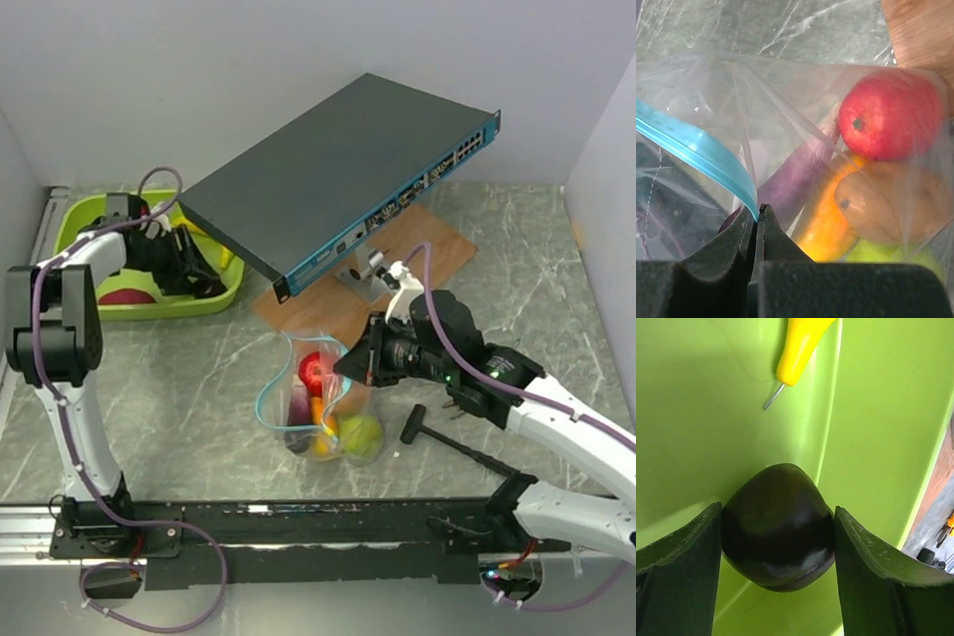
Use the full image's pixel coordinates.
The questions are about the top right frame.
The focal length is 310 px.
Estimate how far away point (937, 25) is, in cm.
25.9
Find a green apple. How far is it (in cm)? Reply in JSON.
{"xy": [883, 253], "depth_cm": 23.3}
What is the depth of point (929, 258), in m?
0.25
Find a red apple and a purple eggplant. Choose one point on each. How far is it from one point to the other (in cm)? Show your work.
Red apple: pixel (889, 114), depth ≈ 22.4 cm
Purple eggplant: pixel (798, 182), depth ≈ 27.0 cm
Gap across the image ≈ 8.0 cm
Depth gap = 27.0 - 22.4 = 4.6 cm
Total distance = √(gap across the image² + depth gap²) = √(8.0² + 4.6²) = 9.2 cm
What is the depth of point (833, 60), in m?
0.33
